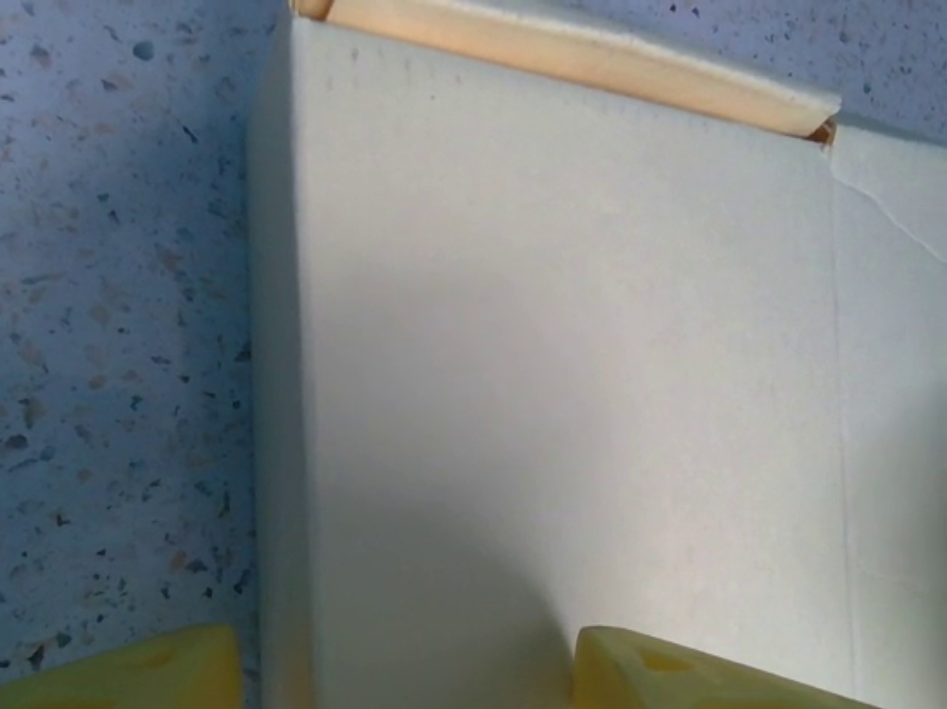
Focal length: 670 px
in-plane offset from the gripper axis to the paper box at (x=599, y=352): Right 2.9 cm, up 3.5 cm.
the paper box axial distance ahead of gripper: 2.7 cm.
